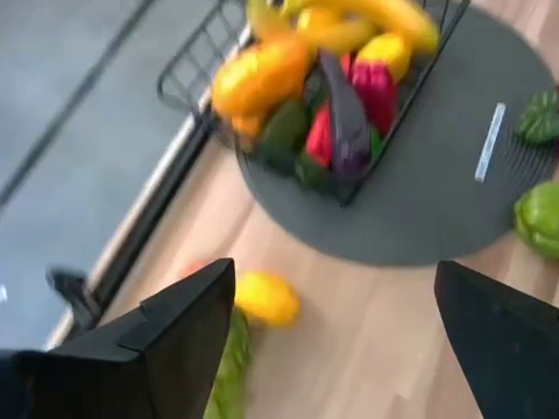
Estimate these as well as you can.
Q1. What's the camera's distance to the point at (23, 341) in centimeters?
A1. 141 centimeters

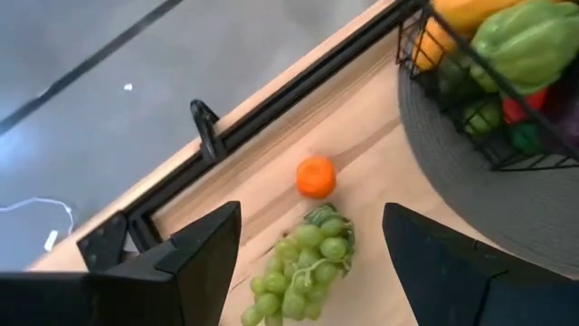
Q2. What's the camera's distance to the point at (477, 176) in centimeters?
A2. 29 centimeters

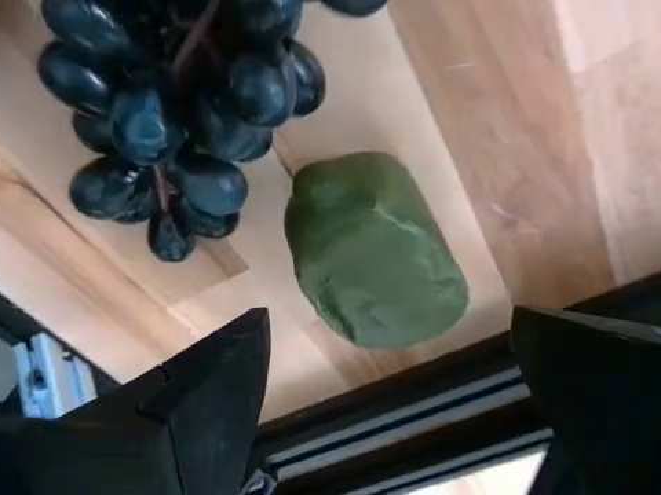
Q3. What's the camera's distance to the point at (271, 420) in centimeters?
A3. 24 centimeters

